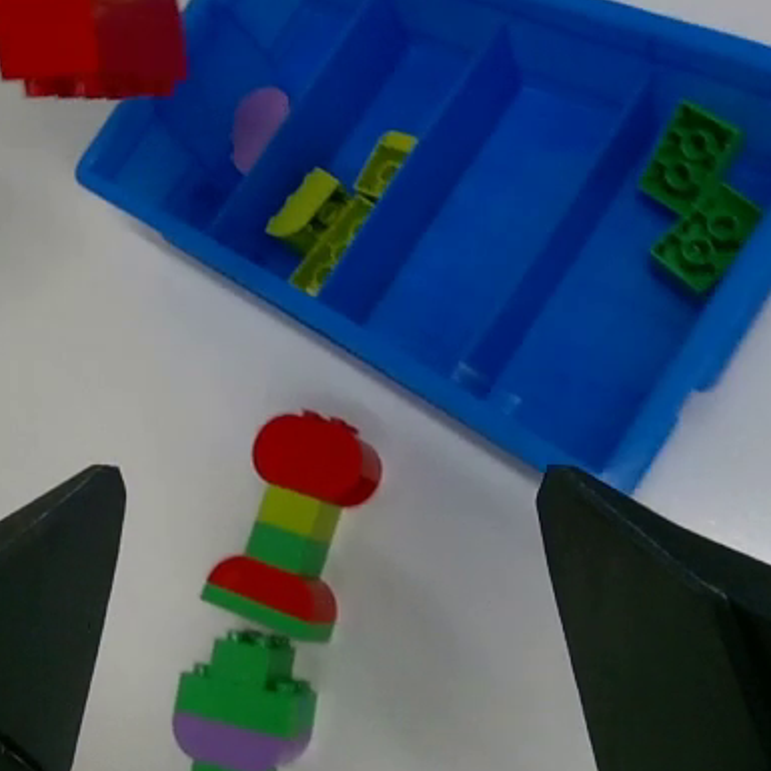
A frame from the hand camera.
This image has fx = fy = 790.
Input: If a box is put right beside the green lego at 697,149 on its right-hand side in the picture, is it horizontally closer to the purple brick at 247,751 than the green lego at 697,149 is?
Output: No
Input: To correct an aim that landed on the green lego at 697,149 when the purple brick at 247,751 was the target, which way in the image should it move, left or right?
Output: Left
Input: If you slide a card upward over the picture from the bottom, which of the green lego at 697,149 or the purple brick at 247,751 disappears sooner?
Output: The purple brick
